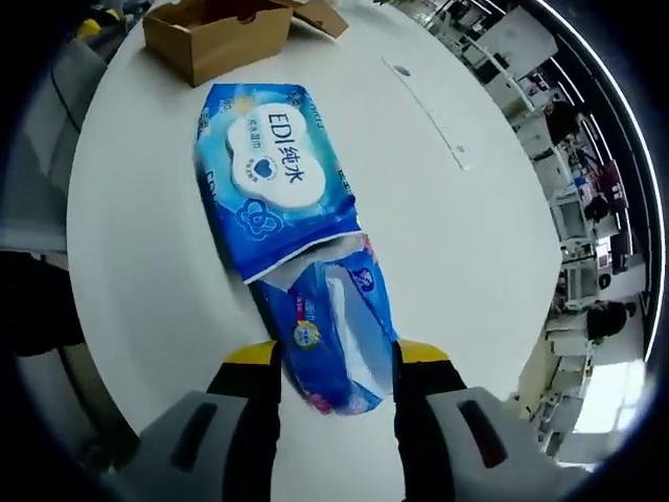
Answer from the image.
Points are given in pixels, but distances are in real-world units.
Euclidean distance point column 340, row 83 to point column 383, row 143 ... 12.4cm
point column 410, row 313 camera range ... 22.0cm
depth of point column 383, row 143 ... 25.7cm
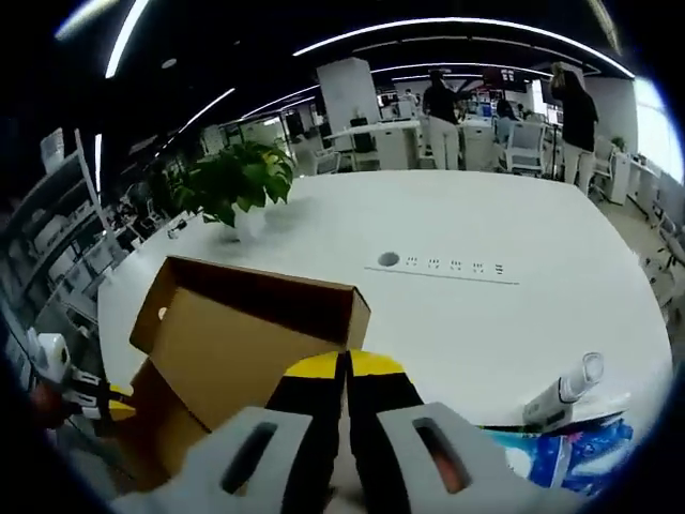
Euclidean distance point column 377, row 293 to point column 529, row 180 ... 76.0cm
point column 477, row 133 camera range ... 195.3cm
depth of point column 283, row 236 ... 60.8cm
